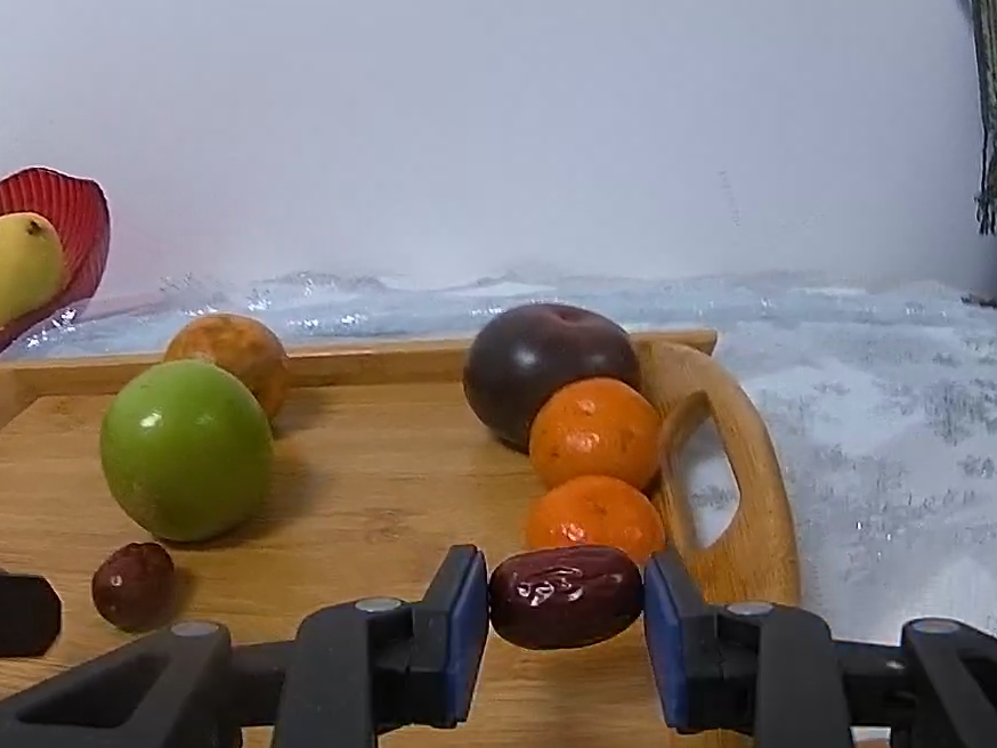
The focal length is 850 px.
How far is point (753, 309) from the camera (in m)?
0.50
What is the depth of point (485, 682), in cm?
19.7
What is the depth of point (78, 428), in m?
0.34
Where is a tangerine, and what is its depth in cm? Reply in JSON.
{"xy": [585, 511], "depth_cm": 21.9}
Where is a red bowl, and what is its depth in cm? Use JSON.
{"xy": [65, 202], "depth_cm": 56.6}
